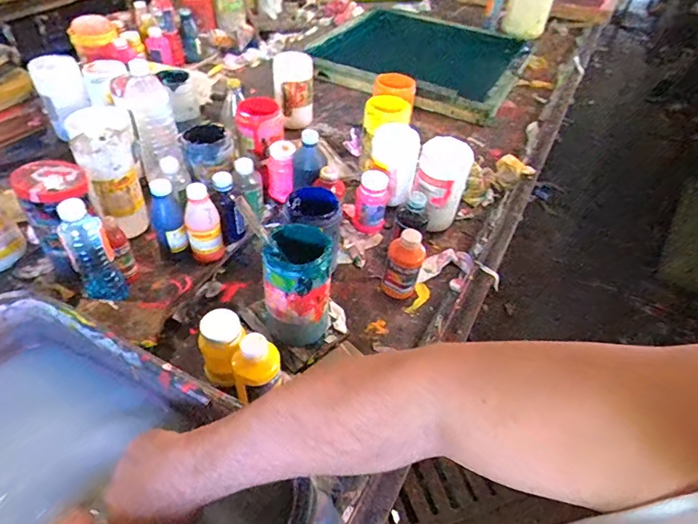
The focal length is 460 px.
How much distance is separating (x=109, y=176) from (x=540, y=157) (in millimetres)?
1095

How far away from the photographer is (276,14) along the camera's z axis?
1743 millimetres

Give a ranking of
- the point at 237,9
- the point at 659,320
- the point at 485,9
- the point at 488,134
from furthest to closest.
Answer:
the point at 659,320, the point at 485,9, the point at 237,9, the point at 488,134

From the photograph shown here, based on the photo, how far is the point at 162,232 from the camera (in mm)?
782

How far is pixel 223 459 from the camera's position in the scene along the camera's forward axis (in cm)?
38.0

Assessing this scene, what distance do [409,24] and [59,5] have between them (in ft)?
4.49

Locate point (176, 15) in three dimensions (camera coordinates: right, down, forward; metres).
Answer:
(-0.506, -0.723, 1.348)

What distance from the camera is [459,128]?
4.327ft

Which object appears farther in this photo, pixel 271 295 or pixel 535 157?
pixel 535 157

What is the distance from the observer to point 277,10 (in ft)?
5.68

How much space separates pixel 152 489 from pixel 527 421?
33.0 cm

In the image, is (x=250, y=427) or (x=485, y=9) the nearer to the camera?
(x=250, y=427)

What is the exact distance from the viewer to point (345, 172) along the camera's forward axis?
1061 millimetres

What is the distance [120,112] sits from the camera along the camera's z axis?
94.2 centimetres

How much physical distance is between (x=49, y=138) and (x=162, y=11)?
0.53m

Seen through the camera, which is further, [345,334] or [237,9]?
[237,9]

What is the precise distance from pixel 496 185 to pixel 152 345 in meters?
0.81

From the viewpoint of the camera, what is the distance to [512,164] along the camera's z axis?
1.08 m

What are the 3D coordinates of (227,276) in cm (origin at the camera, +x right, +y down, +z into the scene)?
(-22.0, 2.7, 83.0)

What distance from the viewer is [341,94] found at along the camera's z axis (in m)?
1.39

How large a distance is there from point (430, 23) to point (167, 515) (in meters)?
1.88

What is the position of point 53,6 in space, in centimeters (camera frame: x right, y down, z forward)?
(-114.4, -98.7, 177.6)

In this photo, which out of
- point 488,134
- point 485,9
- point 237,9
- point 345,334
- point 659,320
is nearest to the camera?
point 345,334
